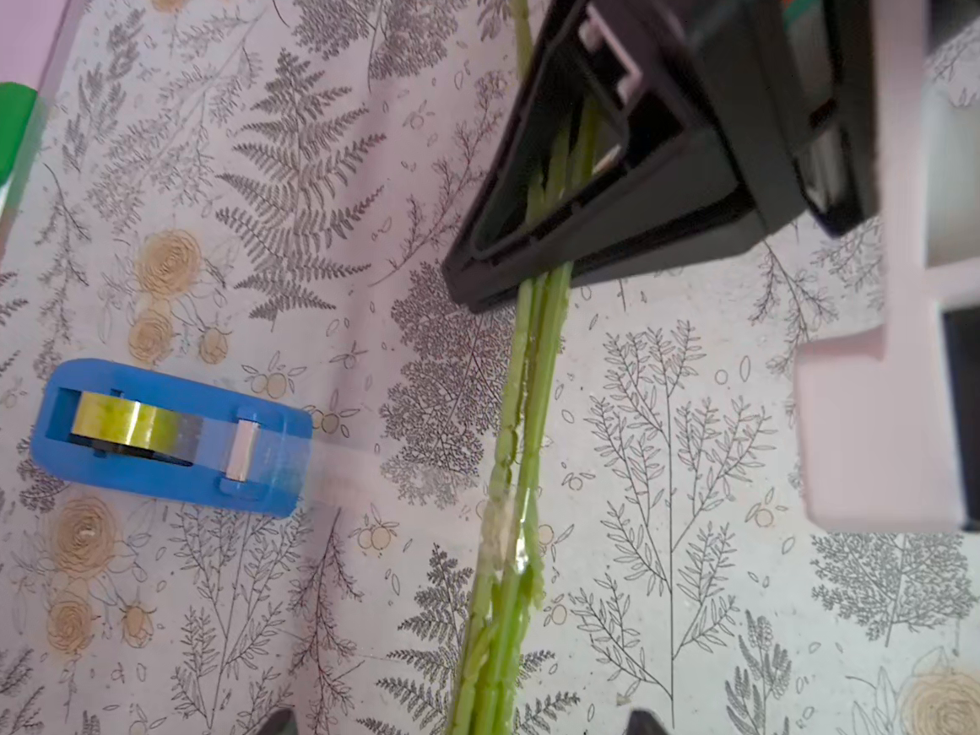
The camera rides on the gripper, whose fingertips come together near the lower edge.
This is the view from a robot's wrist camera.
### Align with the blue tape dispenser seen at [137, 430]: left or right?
Looks like left.

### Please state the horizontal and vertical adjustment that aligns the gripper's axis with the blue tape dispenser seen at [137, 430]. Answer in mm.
You'd move 143 millimeters left and 30 millimeters down.

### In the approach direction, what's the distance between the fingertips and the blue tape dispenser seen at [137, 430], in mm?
Something like 152 millimeters.

